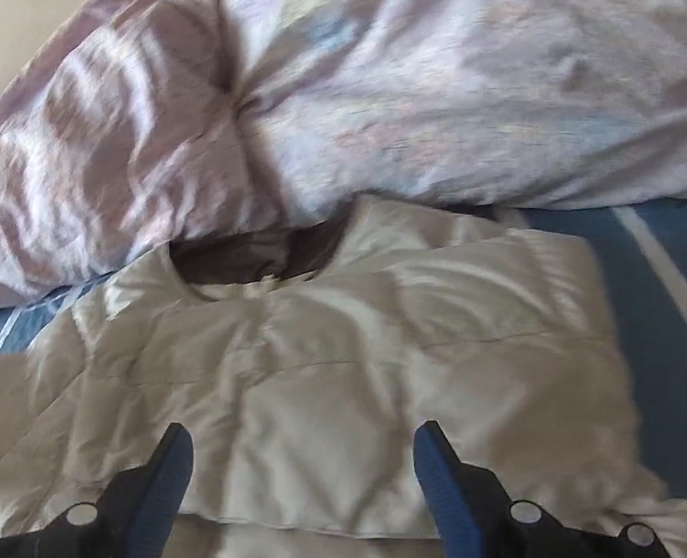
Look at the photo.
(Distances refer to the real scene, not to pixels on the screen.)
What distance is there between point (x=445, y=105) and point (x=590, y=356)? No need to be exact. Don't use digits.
two hundred thirty-six millimetres
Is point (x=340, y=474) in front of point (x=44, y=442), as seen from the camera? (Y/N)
Y
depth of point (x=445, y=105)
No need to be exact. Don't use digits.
three hundred thirty-three millimetres
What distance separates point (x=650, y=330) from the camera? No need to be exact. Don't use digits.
two hundred sixty-seven millimetres
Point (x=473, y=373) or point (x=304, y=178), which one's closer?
point (x=473, y=373)
